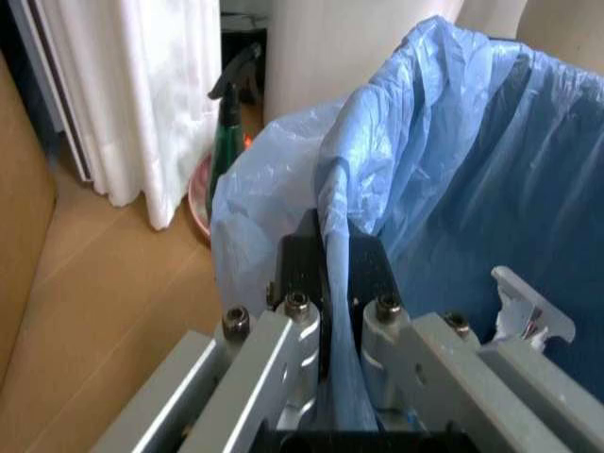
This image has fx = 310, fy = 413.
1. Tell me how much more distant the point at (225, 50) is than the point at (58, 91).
32.8 centimeters
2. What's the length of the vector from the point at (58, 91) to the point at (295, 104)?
37.0 centimeters
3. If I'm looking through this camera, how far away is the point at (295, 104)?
59.1 centimeters
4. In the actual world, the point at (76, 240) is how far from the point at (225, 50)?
47.0 centimeters
